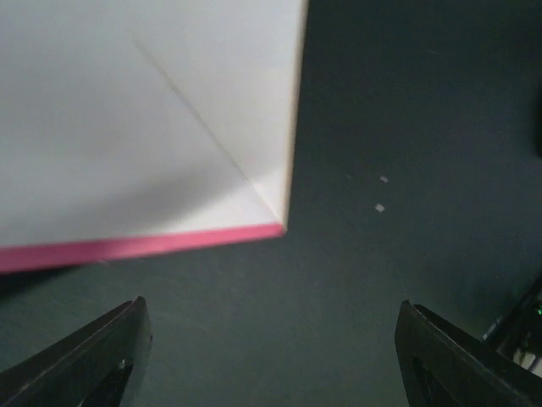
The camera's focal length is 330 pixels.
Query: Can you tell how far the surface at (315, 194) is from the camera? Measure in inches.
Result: 6.7 inches
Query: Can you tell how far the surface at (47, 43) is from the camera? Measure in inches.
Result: 3.8 inches
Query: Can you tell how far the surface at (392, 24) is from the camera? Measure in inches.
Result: 7.1 inches
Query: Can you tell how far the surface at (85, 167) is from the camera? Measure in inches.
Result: 4.2 inches
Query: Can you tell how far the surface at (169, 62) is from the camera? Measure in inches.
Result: 4.6 inches
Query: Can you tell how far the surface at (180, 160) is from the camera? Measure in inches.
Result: 4.9 inches
